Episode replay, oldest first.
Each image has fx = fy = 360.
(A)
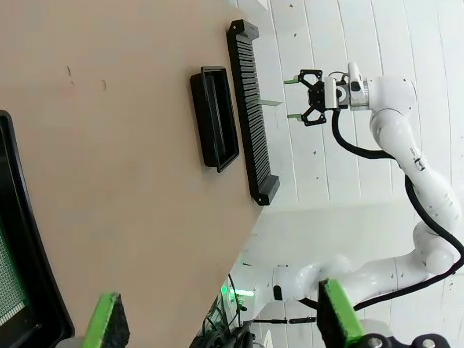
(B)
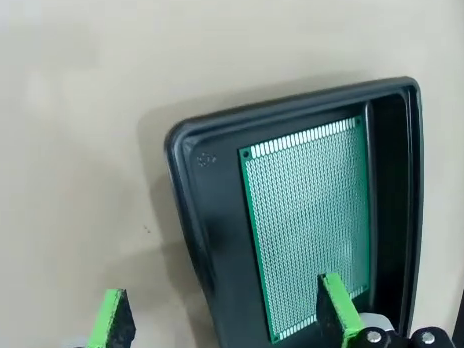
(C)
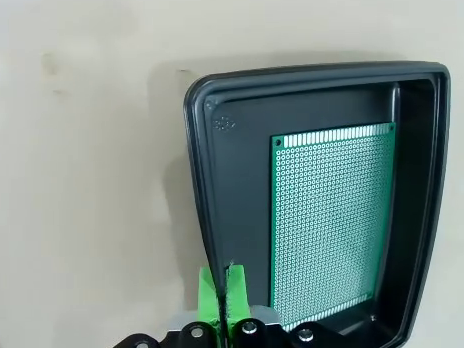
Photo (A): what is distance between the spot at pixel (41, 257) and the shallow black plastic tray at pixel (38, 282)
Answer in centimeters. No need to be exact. 2 centimeters
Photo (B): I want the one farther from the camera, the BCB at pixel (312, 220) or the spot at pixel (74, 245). It would be the BCB at pixel (312, 220).
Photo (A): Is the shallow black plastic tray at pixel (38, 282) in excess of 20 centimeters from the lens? Yes.
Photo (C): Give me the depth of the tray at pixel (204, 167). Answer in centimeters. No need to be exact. The camera is 12 centimeters from the tray at pixel (204, 167).
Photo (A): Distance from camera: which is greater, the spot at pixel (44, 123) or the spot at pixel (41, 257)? Farther: the spot at pixel (44, 123)
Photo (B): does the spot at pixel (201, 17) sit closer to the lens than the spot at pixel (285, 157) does Yes.
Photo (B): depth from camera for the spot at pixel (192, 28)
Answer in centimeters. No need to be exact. Depth: 14 centimeters.
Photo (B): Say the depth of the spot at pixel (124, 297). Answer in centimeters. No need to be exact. It's about 13 centimeters away.
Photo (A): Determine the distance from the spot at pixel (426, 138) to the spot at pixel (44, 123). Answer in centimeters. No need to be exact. 206 centimeters or so.
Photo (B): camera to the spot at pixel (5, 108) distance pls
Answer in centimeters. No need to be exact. Somewhere near 11 centimeters.
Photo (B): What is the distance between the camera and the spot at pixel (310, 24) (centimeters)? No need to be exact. About 17 centimeters from the camera.
